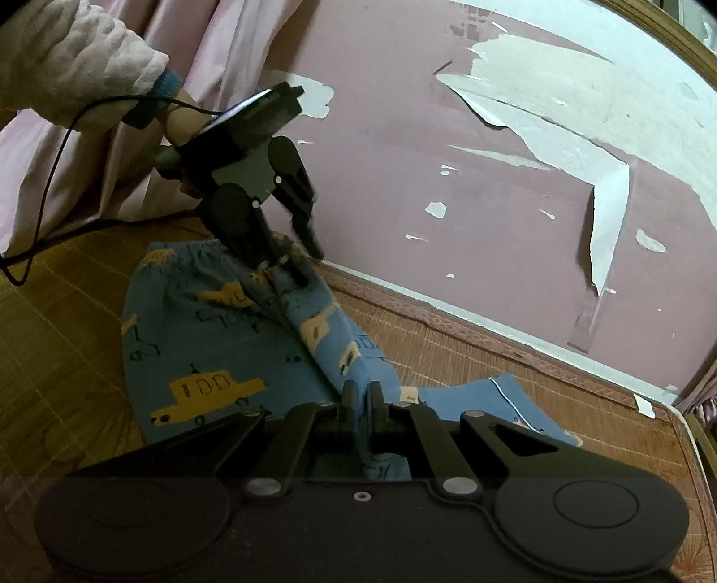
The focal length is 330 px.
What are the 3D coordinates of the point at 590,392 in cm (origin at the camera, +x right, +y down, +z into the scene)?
(31.6, 11.8, 38.0)

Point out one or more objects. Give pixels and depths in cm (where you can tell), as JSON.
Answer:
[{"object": "woven straw mat", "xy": [58, 323]}, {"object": "pink curtain", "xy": [117, 180], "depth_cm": 40.0}, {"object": "fluffy white knit sleeve", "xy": [76, 63]}, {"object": "black cable", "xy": [49, 180]}]

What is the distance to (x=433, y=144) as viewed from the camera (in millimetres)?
415

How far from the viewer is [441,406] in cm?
30.1

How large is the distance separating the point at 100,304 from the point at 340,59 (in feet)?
1.487

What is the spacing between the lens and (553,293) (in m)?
0.442

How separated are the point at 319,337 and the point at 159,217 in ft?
1.280

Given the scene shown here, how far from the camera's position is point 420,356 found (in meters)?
0.363

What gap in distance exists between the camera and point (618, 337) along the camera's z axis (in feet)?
1.411

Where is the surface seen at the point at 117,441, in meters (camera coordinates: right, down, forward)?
(-0.172, 0.093, 0.174)

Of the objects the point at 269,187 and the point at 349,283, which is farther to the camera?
the point at 349,283

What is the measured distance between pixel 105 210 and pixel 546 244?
67.4 cm

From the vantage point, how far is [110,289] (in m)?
0.304

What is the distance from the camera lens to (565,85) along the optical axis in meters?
0.321

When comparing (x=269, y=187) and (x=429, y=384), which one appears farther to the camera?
(x=429, y=384)

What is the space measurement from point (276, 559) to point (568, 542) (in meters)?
0.045

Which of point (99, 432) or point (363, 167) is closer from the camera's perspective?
point (99, 432)

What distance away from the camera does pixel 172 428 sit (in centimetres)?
20.2
